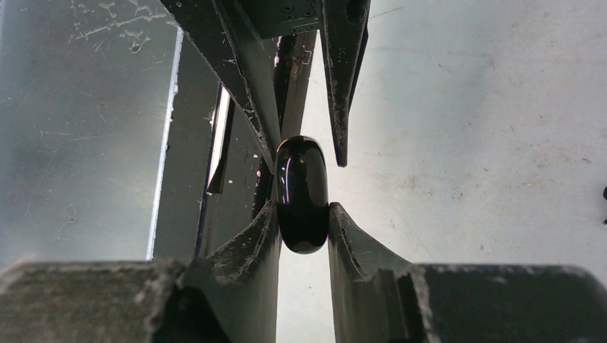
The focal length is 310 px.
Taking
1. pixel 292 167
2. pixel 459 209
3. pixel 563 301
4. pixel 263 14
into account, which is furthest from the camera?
pixel 459 209

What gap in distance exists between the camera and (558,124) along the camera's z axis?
8.69 inches

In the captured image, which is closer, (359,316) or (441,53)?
(359,316)

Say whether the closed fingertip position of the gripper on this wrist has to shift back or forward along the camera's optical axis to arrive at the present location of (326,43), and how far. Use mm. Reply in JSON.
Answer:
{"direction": "back", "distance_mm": 30}

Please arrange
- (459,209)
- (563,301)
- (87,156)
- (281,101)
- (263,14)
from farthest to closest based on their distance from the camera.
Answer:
(87,156), (281,101), (459,209), (263,14), (563,301)

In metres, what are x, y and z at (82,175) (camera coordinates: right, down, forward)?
(-0.287, 0.005, 0.392)

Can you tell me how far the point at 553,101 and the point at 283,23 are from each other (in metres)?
0.203

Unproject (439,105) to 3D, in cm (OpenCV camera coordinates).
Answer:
(10.8, -5.4, 24.9)

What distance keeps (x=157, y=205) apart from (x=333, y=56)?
30.0cm

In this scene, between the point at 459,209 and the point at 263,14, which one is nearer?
the point at 263,14

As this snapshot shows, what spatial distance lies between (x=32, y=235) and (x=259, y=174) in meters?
0.369

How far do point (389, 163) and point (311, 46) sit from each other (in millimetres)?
132

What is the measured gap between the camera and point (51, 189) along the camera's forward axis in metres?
0.414

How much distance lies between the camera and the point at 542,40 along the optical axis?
8.82 inches

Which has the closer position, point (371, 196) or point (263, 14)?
point (263, 14)

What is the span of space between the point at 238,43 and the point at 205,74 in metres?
0.222

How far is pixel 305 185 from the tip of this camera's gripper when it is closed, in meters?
0.023

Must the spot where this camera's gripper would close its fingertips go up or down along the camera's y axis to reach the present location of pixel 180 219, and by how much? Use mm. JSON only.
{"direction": "down", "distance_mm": 34}

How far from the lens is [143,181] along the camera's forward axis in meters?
0.356

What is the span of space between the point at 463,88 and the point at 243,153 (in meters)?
0.206

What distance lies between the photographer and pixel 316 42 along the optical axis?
28.7 cm

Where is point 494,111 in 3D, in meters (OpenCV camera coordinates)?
(0.145, -0.047, 0.235)

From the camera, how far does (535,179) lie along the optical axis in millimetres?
226

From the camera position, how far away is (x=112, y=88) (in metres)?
0.374

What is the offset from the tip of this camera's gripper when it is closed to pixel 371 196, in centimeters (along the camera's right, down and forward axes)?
(5.8, 0.4, 11.9)

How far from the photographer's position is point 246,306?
62mm

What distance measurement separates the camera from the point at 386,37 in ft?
0.864
